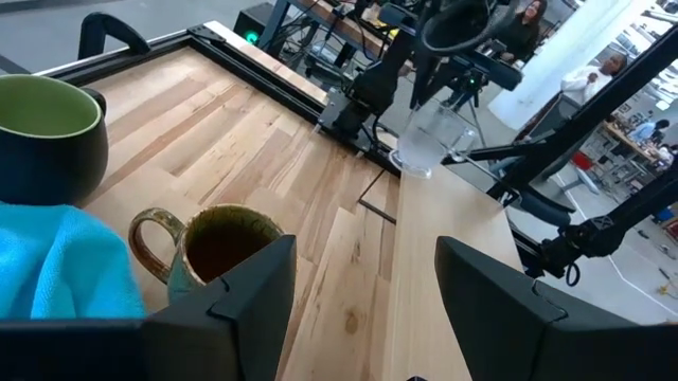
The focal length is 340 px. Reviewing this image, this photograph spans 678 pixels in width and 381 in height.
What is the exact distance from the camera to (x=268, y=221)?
0.334 m

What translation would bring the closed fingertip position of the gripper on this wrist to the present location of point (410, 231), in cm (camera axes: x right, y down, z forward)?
(6.6, 2.3, 27.0)

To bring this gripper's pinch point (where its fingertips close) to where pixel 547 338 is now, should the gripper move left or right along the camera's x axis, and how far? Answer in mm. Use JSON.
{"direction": "right", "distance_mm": 25}

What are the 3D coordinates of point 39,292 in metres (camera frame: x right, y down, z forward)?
(-0.232, 0.076, 0.260)

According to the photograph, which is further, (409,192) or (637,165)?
(637,165)

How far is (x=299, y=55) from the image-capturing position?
2679 mm

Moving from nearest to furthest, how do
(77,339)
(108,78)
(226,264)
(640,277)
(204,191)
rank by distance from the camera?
(77,339), (226,264), (204,191), (108,78), (640,277)

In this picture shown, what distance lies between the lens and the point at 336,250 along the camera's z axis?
1.712 feet

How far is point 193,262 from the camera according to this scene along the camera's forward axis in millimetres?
327

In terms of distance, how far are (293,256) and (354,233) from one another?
0.472m

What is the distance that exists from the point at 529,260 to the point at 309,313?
648 mm

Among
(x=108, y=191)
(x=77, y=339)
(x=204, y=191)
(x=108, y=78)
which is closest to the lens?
(x=77, y=339)

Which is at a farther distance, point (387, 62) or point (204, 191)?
point (387, 62)

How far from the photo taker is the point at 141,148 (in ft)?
1.495

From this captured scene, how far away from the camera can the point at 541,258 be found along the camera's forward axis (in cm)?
82.7

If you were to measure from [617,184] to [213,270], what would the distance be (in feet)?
16.584

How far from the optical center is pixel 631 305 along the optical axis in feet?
10.006

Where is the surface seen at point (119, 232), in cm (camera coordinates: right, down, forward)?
(-23.8, 4.2, 36.5)

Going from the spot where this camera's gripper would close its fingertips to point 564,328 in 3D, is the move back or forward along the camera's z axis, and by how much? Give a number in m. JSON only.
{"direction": "back", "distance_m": 0.055}

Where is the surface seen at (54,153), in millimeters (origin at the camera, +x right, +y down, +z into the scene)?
(-241, -33, 285)

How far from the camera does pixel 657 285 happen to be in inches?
148.94

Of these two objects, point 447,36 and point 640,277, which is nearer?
point 447,36

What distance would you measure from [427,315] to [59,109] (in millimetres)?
398

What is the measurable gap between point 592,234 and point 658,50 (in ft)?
1.290

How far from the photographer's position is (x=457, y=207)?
0.483m

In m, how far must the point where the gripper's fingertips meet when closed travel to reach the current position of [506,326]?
0.048

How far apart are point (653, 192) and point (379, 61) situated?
24.38 inches
